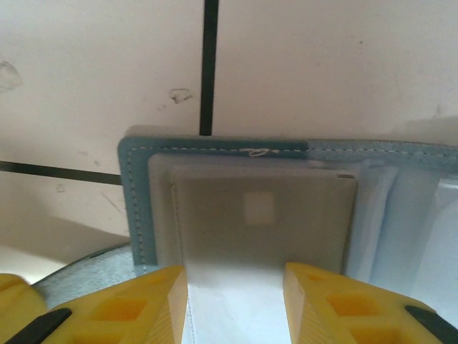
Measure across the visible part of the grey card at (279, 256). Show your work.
Physical size ≈ 5.4 cm
Edges: (181, 256), (343, 256)
Size in pixels = 343 - 181 = 162 px
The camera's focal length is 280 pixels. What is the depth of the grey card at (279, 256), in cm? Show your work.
Depth = focal length · physical size / size in pixels = 280 · 5.4 / 162 = 9.3 cm
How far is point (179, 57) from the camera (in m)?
0.079
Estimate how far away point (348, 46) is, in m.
0.073
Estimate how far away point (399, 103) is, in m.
0.077
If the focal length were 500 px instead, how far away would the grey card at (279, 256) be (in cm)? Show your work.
Depth = focal length · physical size / size in pixels = 500 · 5.4 / 162 = 16.7 cm
